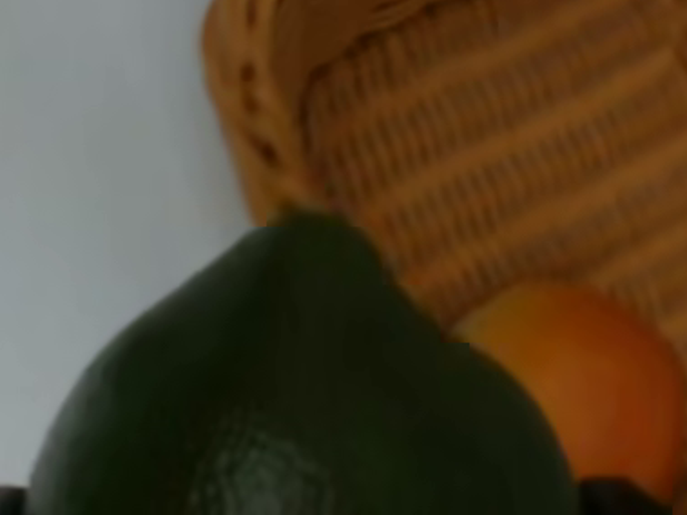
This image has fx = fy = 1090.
1. Depth order question: does the point at (622, 22) come after the peach near (579, 379) going away from the camera? Return a boolean.
true
2. Camera-to-point at (44, 269) range? Measure in cm.
28.9 centimeters
3. Between the point at (238, 95) and the point at (584, 136), which is at greater depth?
the point at (584, 136)
4. What is the depth value of the point at (597, 387)? Measure in cm.
29.8 centimeters
5. What distance is the point at (118, 256) from the camera at? Measure in cm.
29.8 centimeters
6. Could you estimate how far the point at (37, 191) is from the camera? Measure in cm.
28.8 centimeters
